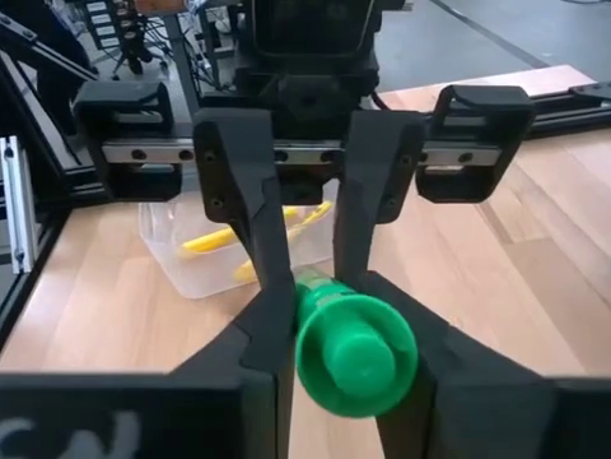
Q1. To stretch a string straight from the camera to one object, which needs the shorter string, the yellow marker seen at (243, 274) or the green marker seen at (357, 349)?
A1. The green marker.

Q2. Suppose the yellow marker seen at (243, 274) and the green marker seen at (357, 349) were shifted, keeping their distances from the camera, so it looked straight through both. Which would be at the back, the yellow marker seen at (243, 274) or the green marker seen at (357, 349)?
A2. The yellow marker.

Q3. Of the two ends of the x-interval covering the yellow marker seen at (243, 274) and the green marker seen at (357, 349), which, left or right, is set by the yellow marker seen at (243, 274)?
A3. Left.

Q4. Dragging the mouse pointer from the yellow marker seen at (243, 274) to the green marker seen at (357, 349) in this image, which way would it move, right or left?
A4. Right.

